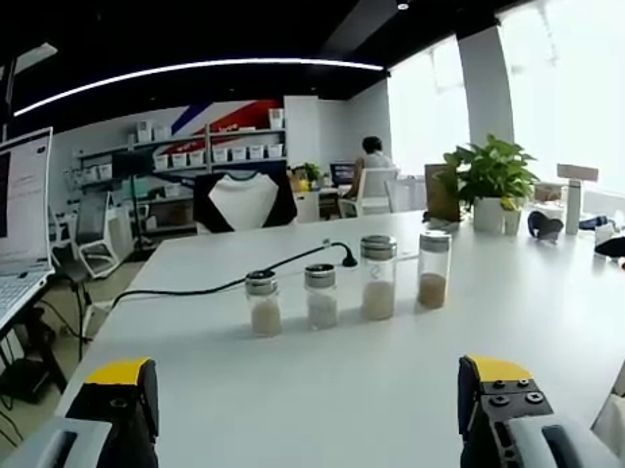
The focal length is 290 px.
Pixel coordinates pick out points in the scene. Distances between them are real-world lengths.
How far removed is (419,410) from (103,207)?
7.039 ft

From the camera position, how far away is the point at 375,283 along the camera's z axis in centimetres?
40.3

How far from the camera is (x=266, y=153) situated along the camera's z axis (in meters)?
4.774

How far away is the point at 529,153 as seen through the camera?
1945mm

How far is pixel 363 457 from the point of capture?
7.13 inches

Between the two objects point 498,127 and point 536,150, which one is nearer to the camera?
point 536,150

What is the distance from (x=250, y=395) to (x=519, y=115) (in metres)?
2.913

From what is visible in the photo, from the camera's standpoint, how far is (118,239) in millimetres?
3038

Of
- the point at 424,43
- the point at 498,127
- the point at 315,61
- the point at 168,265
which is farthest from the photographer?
the point at 315,61

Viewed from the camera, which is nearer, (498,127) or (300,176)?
(498,127)

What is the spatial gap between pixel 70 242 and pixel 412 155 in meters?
4.464

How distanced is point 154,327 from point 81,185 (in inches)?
213.82

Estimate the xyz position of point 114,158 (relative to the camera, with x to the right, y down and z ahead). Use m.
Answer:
(-2.492, -0.959, 2.844)

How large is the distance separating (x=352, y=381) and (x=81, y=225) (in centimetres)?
223.5

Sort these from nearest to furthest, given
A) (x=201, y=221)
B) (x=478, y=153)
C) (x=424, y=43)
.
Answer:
(x=478, y=153) < (x=201, y=221) < (x=424, y=43)

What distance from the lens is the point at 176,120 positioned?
445.0 cm

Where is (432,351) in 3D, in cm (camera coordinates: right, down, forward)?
(15.5, 15.0, 31.9)

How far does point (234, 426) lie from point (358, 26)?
3.602 metres

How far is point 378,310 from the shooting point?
1.346ft

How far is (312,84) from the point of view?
483.7cm

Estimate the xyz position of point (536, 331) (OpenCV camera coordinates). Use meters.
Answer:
(0.337, 0.144, 0.308)

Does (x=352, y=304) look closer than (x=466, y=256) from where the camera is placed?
Yes

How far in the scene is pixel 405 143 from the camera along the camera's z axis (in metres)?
3.814
